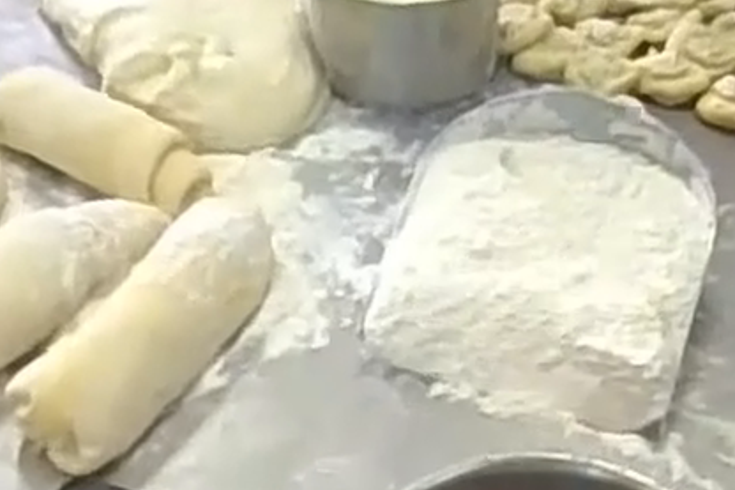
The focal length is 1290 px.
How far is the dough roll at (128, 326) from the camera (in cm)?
69.8
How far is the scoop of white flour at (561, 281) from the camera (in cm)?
74.9
